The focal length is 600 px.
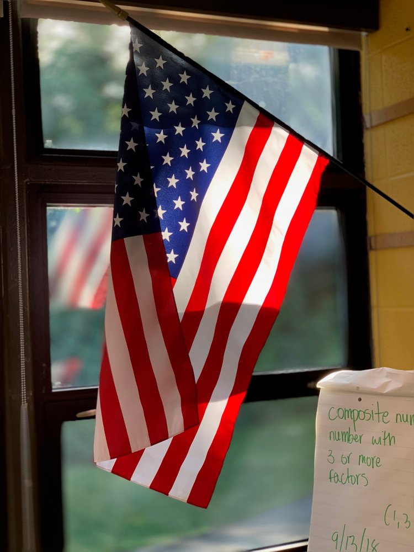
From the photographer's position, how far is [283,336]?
7.28 feet

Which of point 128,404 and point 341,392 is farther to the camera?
point 341,392

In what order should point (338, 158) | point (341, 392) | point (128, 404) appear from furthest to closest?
point (338, 158) → point (341, 392) → point (128, 404)

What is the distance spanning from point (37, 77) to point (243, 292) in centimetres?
104

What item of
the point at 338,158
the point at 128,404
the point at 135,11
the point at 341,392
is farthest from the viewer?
the point at 338,158

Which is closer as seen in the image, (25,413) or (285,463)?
(25,413)

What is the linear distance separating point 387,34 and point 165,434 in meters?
1.68

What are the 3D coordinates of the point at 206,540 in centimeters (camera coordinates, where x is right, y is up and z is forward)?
(0, -91, 207)

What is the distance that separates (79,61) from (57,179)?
0.41 metres

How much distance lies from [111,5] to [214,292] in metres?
0.66

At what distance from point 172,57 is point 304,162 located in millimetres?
407

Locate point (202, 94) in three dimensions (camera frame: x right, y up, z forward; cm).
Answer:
(-1, 43, 143)

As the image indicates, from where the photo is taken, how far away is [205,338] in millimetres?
1412

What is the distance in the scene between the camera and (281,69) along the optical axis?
2232mm

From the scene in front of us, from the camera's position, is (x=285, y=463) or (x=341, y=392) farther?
(x=285, y=463)

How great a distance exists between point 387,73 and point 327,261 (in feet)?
2.37

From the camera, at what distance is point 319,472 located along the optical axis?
161cm

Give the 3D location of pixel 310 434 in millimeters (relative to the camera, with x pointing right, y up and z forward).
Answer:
(386, -591, 2242)

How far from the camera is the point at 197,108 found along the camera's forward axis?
4.66ft

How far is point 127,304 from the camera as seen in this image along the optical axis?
1337 mm

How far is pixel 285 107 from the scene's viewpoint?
7.36ft

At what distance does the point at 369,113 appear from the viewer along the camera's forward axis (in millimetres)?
2281

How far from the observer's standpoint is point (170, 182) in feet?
4.56
